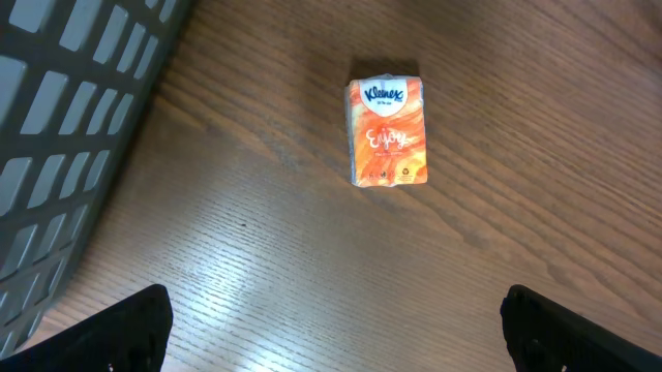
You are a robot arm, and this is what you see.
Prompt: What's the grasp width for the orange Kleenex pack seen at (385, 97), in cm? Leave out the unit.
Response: 5.3

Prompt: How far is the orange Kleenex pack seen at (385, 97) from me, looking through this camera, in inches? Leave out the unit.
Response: 9.0

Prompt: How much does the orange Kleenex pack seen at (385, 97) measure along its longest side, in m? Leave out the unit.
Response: 0.075

